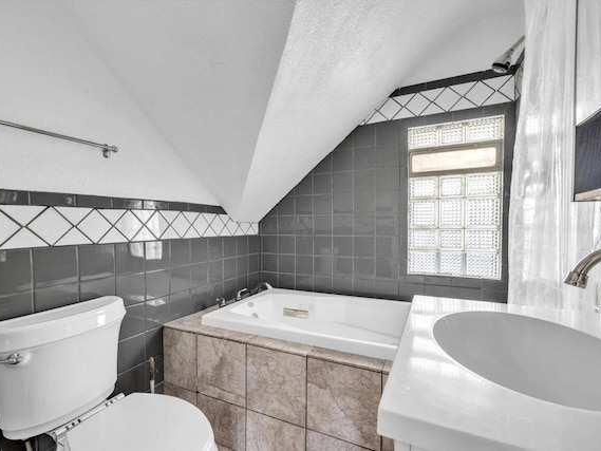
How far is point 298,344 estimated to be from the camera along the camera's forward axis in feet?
4.93

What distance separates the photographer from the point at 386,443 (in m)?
1.23

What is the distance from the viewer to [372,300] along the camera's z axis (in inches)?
92.5

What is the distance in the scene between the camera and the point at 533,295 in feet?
4.29

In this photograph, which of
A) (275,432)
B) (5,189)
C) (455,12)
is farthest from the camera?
(455,12)

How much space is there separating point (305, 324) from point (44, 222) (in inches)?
74.4

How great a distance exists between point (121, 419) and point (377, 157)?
2.29 metres

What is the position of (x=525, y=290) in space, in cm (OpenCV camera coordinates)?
(102, 30, 135)

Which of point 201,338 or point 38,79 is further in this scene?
point 201,338

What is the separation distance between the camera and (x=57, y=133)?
1246 millimetres

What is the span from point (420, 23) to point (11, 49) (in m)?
2.03

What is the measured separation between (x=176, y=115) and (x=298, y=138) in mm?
756

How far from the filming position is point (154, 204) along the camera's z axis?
1724 mm

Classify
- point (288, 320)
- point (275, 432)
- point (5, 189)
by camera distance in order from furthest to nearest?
1. point (288, 320)
2. point (275, 432)
3. point (5, 189)

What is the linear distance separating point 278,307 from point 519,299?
1.72m

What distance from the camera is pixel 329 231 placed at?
2580 mm

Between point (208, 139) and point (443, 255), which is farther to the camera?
point (443, 255)

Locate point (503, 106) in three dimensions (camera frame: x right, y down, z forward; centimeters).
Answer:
(140, -83, 206)

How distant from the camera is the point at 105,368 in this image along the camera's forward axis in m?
1.26

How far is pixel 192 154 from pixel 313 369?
1429 millimetres

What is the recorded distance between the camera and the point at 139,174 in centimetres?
164

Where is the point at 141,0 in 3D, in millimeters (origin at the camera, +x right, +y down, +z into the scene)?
(-644, -906, 1147)

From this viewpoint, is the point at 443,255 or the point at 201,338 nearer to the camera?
the point at 201,338
